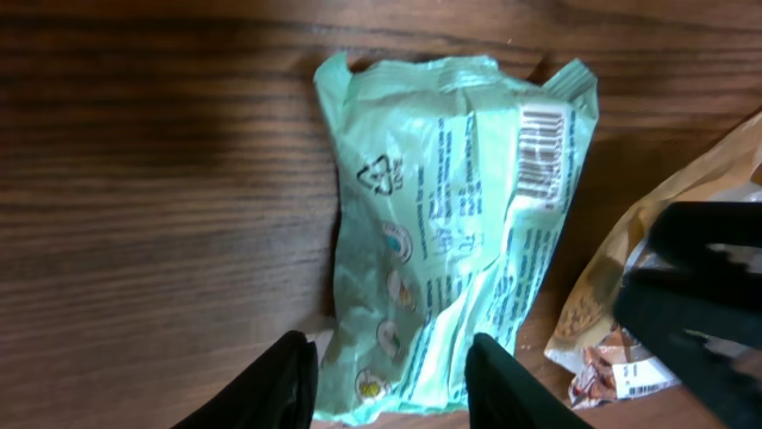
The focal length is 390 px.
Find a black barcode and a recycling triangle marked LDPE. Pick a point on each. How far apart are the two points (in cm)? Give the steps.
Black barcode: at (543, 118), depth: about 10.1 cm
Recycling triangle marked LDPE: at (374, 176), depth: about 9.1 cm
Difference across the image: about 4.7 cm
Depth difference = 10.1 - 9.1 = 1.0 cm
Total distance = sqrt(difference across the image^2 + depth difference^2) = sqrt(4.7^2 + 1.0^2) = 4.8 cm
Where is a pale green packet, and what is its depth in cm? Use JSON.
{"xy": [461, 141], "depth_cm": 9.3}
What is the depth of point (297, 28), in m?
0.098
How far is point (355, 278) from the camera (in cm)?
12.2
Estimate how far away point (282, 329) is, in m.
0.146
